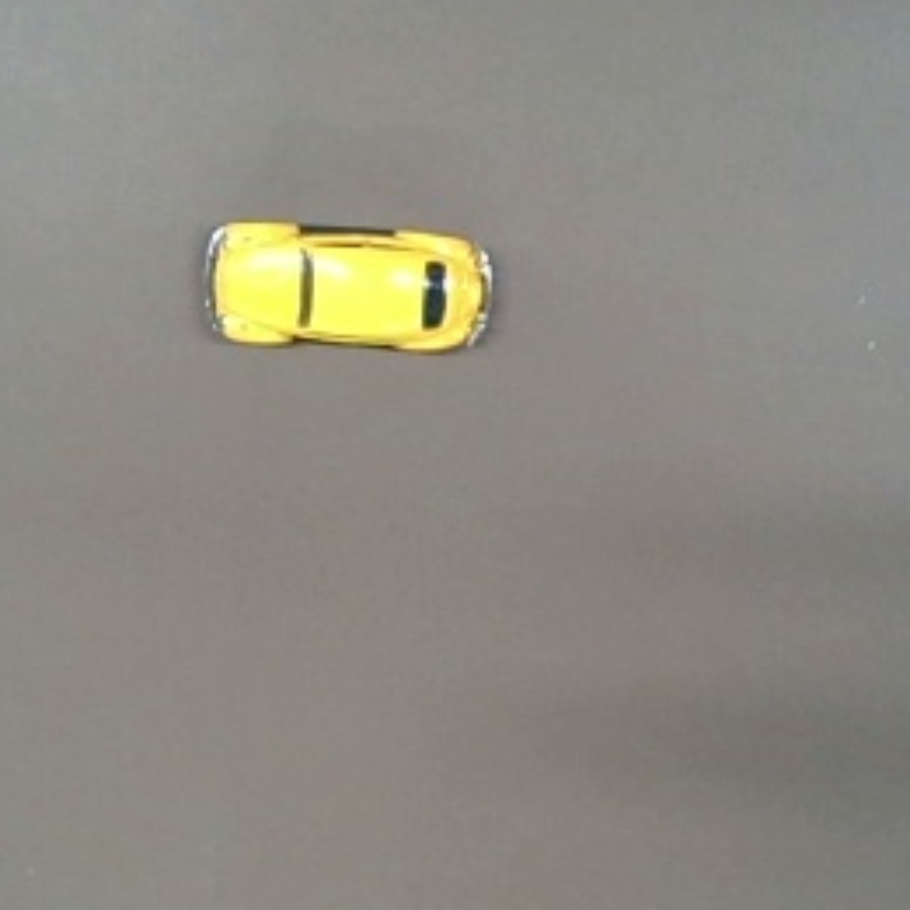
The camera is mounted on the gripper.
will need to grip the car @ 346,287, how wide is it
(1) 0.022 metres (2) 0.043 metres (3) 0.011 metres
(2)
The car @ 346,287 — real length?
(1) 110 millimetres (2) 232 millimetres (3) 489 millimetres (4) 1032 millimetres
(1)
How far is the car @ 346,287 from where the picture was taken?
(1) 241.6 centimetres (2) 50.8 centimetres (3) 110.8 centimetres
(2)
